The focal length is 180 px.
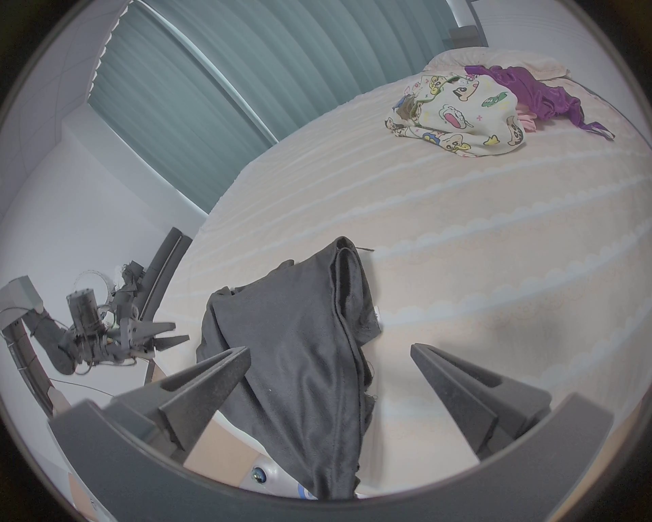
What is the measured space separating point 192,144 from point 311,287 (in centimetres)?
221.8

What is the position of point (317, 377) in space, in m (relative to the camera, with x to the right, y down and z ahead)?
(-0.007, 0.100, 0.135)

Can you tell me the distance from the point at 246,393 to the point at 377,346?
0.518ft

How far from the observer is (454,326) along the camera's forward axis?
0.12 metres

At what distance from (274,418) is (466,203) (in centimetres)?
30.6

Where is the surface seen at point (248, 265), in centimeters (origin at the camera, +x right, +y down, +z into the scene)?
(-15.8, 0.9, 34.3)

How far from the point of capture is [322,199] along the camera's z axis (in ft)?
1.06

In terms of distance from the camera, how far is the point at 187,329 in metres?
0.36

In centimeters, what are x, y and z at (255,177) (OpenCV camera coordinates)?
(-35.1, -42.0, 79.4)

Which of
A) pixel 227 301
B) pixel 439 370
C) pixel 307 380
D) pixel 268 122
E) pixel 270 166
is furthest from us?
pixel 268 122

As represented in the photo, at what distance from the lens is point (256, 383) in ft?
0.52

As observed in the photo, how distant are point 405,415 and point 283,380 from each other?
0.372ft

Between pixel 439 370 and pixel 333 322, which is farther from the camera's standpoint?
pixel 333 322

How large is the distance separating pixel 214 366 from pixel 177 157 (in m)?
2.49

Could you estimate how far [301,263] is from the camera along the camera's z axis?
8.61 inches

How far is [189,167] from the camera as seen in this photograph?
158.4 cm

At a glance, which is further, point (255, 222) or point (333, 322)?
point (255, 222)

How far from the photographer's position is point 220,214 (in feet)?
2.61

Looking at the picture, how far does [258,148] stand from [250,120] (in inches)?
11.32

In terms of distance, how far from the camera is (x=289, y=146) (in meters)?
0.80

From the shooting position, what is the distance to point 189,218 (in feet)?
6.47

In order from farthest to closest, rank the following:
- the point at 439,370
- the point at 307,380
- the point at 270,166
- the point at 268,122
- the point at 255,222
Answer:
1. the point at 268,122
2. the point at 270,166
3. the point at 255,222
4. the point at 307,380
5. the point at 439,370

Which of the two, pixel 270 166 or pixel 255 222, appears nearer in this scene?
pixel 255 222
